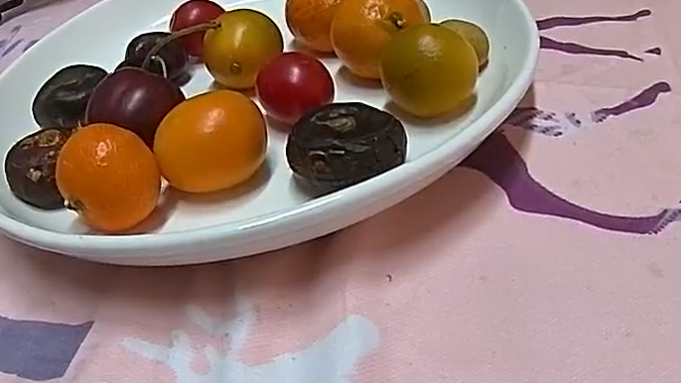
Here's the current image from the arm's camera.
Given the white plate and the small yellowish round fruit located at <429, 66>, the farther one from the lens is the small yellowish round fruit.
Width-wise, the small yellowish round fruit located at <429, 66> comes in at 3.6 cm.
